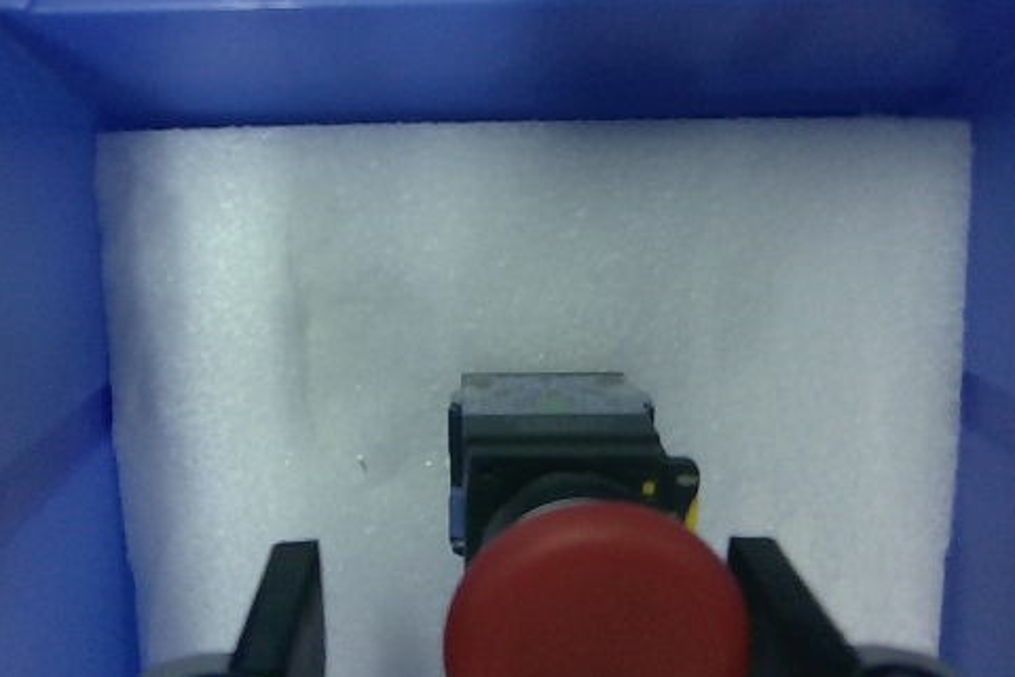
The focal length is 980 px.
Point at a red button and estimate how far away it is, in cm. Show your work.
Pixel: (595, 623)
Edges: (449, 620), (747, 620)
Size in the image = 747 - 449 = 298 px
True size ≈ 3.8 cm
Distance = focal length · true size / size in the image = 980 · 3.8 / 298 = 12.5 cm
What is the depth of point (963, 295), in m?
0.194
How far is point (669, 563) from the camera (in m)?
0.120
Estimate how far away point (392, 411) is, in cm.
19.8
